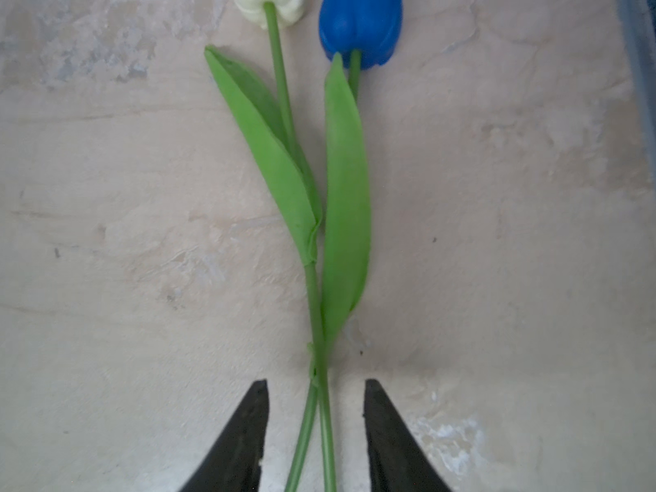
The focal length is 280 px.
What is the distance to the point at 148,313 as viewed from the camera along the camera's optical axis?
12.8 cm

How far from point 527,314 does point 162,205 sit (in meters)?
0.173

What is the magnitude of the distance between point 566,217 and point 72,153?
9.33 inches

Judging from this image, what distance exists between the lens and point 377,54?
122mm

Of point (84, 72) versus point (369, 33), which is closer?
point (369, 33)

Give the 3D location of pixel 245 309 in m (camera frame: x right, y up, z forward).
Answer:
(-0.038, -0.027, 0.126)

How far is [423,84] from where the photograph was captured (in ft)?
0.431

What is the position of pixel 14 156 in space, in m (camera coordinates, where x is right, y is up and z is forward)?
(-0.164, 0.044, 0.137)

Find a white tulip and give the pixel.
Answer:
[269, 10]

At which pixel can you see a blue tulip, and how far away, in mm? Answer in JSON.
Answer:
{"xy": [359, 34], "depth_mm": 115}

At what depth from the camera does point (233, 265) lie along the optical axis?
128 mm

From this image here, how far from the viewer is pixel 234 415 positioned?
0.076 meters

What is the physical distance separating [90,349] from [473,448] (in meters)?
0.177

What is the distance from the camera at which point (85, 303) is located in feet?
0.424

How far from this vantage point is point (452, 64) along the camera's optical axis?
0.432 feet

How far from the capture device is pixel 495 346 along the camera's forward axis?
0.122 metres

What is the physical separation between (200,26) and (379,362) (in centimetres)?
17.6
